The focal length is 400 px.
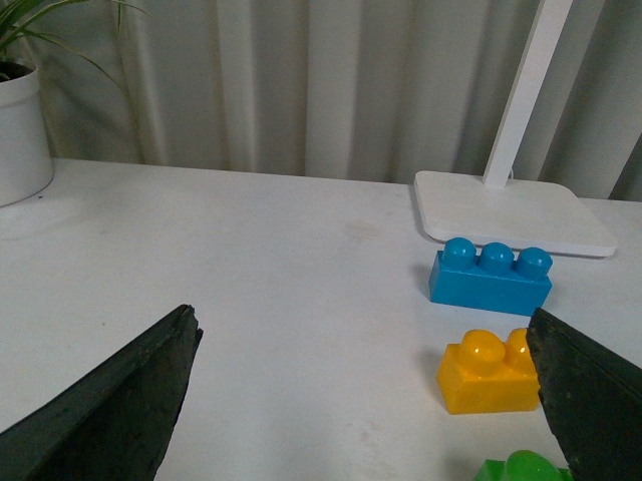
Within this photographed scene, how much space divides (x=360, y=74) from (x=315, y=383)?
0.435m

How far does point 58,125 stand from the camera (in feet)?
2.082

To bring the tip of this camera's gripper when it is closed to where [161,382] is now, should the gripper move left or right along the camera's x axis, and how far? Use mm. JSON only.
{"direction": "left", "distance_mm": 43}

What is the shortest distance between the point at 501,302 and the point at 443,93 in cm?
33.2

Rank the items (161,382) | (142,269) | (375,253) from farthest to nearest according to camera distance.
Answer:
(375,253) → (142,269) → (161,382)

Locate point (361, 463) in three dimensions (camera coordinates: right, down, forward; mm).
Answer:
(25, 134, 245)

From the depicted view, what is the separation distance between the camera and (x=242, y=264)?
0.413 m

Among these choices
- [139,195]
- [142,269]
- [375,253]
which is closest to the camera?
[142,269]

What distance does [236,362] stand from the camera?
12.08 inches

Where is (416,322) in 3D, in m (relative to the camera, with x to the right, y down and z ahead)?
(0.085, 0.067, 0.353)

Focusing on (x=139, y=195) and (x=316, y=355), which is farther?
(x=139, y=195)

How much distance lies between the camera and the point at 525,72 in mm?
459

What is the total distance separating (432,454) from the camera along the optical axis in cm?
25.1

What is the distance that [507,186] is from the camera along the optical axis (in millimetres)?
565

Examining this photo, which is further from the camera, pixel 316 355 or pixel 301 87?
pixel 301 87

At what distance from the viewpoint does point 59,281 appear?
1.233 ft

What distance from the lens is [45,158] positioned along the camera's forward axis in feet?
1.708

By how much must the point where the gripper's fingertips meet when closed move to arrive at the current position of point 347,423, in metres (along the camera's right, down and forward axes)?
(0.008, 0.101, 0.166)

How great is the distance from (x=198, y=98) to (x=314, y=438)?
52.6 centimetres

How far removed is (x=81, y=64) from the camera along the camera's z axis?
0.585 meters

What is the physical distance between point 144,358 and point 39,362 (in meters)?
0.291

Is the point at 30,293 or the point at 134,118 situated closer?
the point at 30,293

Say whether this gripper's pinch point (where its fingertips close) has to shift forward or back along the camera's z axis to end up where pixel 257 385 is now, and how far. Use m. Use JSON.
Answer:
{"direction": "forward", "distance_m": 0.188}

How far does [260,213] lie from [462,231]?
24.3cm

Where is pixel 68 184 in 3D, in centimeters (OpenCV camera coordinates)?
(-34.3, -8.4, 54.1)

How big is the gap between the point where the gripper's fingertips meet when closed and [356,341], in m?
0.237

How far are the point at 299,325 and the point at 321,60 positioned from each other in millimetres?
384
